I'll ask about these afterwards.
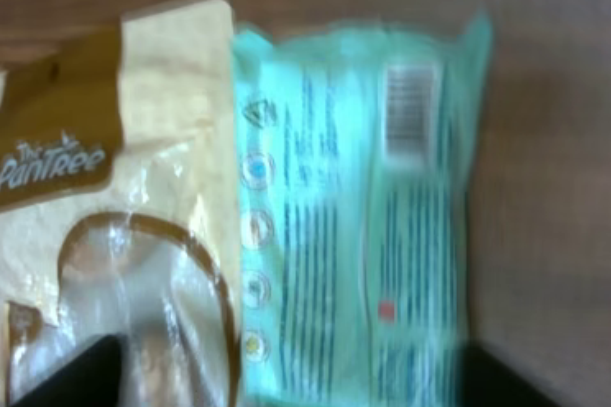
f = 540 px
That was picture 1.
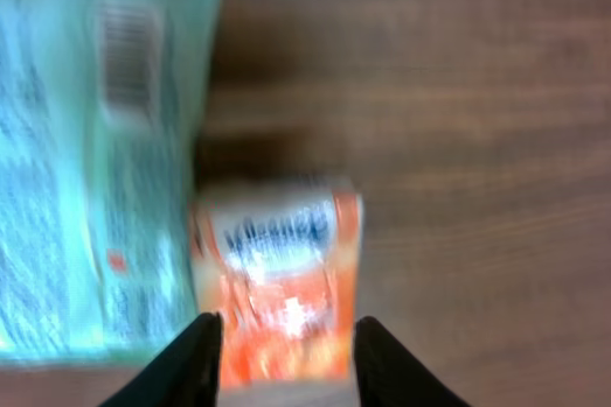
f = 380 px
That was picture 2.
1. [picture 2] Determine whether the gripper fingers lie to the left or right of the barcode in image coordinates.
right
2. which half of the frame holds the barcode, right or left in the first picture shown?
right
